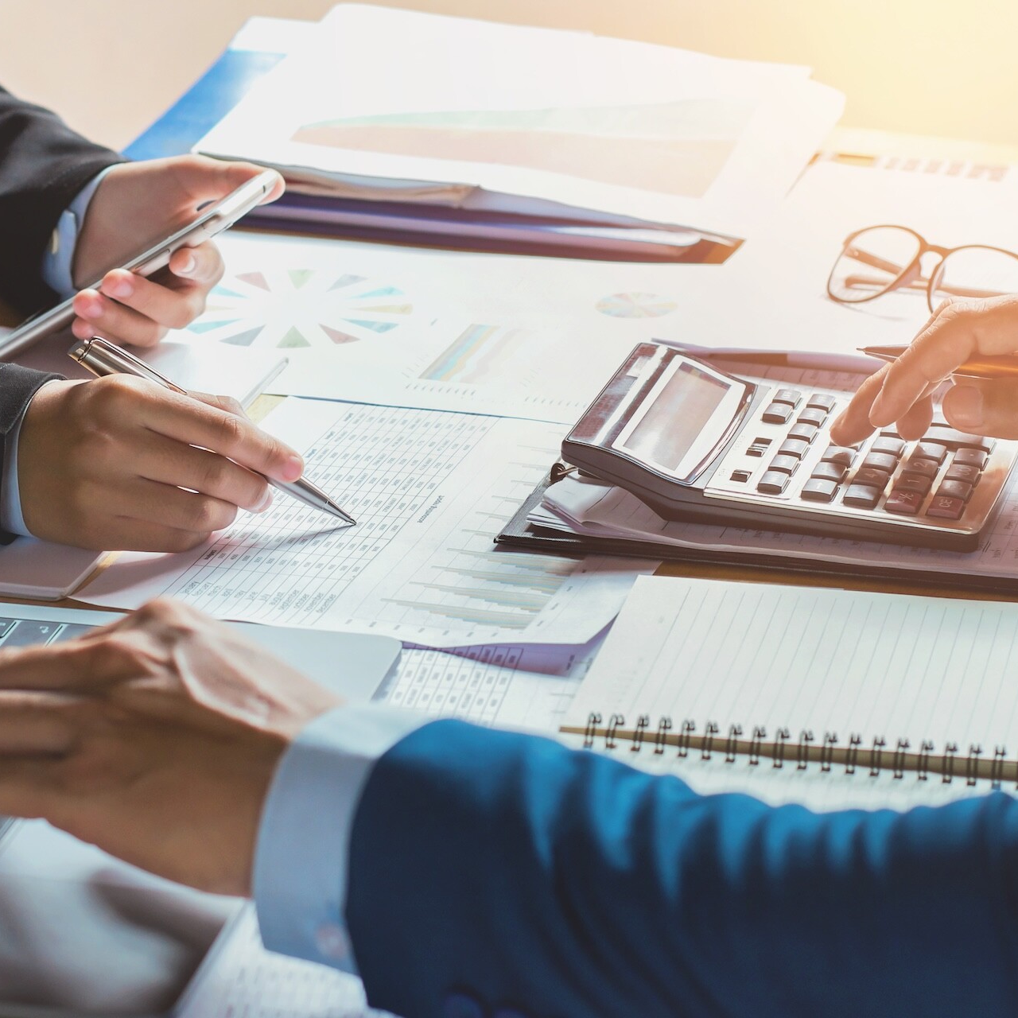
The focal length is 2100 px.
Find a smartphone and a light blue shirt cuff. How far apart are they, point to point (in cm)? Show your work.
Smartphone: at (149, 258), depth: about 96.0 cm
Light blue shirt cuff: at (318, 829), depth: about 60.6 cm
Difference in the image plane: about 23.1 cm
Depth difference = 96.0 - 60.6 = 35.4 cm
Total distance = sqrt(difference in the image plane^2 + depth difference^2) = sqrt(23.1^2 + 35.4^2) = 42.3 cm
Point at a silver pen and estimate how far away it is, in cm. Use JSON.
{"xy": [127, 363], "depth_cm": 85.9}
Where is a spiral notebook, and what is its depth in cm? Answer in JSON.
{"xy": [849, 687], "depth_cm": 69.6}
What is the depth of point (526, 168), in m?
1.108
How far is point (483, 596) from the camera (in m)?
0.772
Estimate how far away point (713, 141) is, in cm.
114.6
